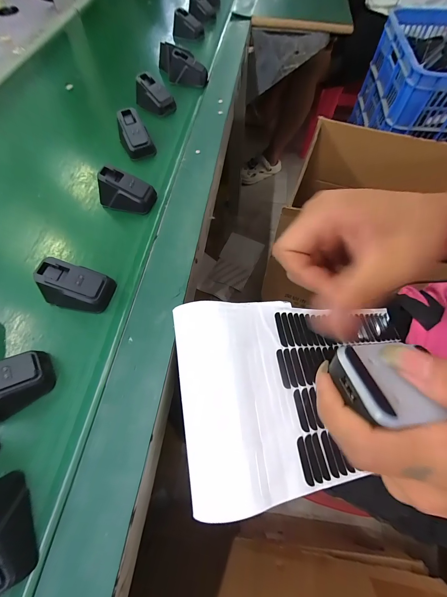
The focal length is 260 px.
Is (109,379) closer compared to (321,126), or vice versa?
(109,379)

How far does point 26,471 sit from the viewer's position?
20.8 centimetres

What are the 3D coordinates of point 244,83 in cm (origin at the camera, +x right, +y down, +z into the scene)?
(5.4, -56.2, 67.3)

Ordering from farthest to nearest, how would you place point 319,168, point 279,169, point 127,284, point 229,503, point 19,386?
1. point 279,169
2. point 319,168
3. point 127,284
4. point 19,386
5. point 229,503

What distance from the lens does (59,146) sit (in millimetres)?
930

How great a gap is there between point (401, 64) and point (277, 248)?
82.6cm

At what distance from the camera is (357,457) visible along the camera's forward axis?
115mm

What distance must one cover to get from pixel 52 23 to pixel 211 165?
800 mm

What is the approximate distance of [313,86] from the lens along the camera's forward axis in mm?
1073

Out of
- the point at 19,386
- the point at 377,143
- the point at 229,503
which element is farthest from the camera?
the point at 377,143

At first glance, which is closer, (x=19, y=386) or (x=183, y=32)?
(x=19, y=386)

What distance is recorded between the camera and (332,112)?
1.376 meters

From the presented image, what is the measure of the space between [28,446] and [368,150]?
910mm

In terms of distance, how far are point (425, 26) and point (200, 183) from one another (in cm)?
93.0

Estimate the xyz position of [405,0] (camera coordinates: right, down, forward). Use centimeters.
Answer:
(60.3, -98.7, 85.3)

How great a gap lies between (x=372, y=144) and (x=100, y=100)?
919mm

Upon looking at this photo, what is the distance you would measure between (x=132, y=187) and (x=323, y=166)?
0.664 m

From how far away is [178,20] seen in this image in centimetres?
58.2

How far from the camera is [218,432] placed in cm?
20.7

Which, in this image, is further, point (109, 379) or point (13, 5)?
point (13, 5)

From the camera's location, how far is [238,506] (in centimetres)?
18.8

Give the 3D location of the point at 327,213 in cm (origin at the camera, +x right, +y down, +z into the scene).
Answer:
(6.3, -5.2, 15.6)

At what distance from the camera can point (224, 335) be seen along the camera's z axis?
23.7cm
